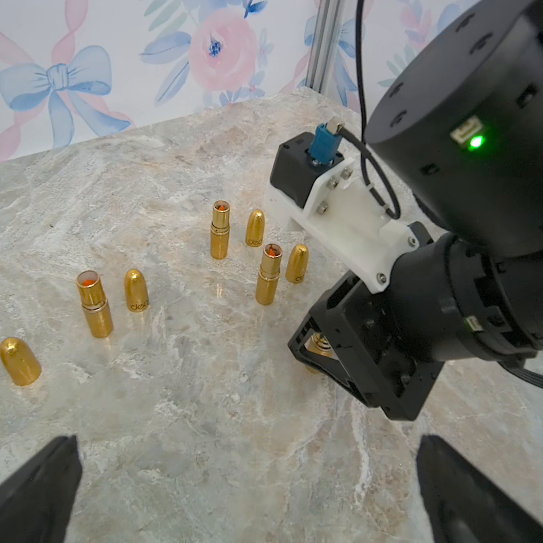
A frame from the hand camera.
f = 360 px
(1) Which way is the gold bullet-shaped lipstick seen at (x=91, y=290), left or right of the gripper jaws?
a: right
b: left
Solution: b: left
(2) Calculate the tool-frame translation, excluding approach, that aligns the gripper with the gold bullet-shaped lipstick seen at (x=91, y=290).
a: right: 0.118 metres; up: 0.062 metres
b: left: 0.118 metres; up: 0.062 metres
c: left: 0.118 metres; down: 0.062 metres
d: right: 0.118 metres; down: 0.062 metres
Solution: c: left: 0.118 metres; down: 0.062 metres
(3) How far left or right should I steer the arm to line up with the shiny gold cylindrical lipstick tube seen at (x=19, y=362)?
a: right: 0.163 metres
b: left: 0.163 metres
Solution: b: left: 0.163 metres
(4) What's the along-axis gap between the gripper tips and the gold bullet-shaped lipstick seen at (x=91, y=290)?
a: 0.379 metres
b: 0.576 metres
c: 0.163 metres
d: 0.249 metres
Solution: c: 0.163 metres
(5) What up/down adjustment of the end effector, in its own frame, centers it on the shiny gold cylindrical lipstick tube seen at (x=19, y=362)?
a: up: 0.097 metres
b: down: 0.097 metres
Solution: b: down: 0.097 metres
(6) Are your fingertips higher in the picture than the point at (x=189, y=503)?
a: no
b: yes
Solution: b: yes
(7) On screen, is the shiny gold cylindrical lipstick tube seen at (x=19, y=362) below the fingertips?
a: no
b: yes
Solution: a: no
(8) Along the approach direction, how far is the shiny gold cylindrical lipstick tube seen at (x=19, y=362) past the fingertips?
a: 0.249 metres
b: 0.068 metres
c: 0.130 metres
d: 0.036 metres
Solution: c: 0.130 metres
